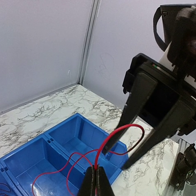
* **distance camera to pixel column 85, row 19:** 698 mm
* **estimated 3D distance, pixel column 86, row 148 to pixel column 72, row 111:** 225 mm
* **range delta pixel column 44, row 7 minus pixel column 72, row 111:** -183 mm
